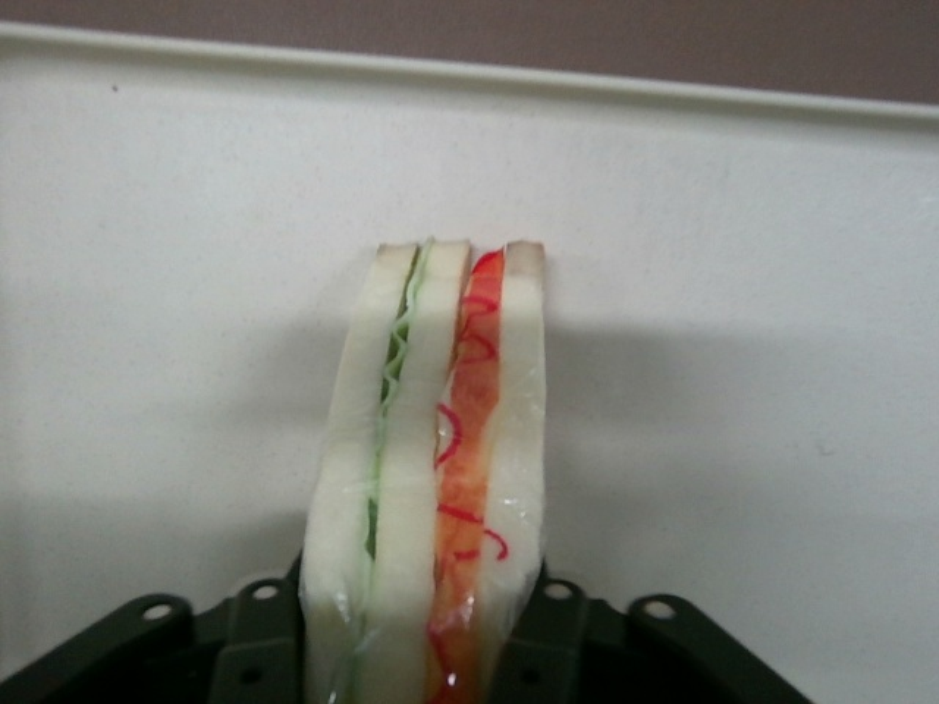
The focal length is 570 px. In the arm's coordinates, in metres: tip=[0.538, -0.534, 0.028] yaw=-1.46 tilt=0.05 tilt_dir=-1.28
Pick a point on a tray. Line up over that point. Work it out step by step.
Tray: pixel (704, 295)
Spot straight below the gripper: (431, 541)
Gap right in the image: about 0.088 m
Gap up in the image: about 0.068 m
Image right, in the arm's axes = (cos(yaw), sin(yaw)) = (cos(-1.46), sin(-1.46)) = (0.111, -0.994)
Image up, in the arm's axes = (-sin(yaw), cos(yaw)) = (0.994, 0.111)
Move = gap right * image right + gap up * image up = 0.088 * (0.111, -0.994) + 0.068 * (0.994, 0.111) = (0.077, -0.080) m
New position = tip + move = (0.538, -0.534) + (0.077, -0.080) = (0.615, -0.614) m
Distance to move = sqrt(0.077^2 + (-0.080)^2) = 0.111 m
Lined up already (within 0.02 m)? 0.111 >= 0.02, so no
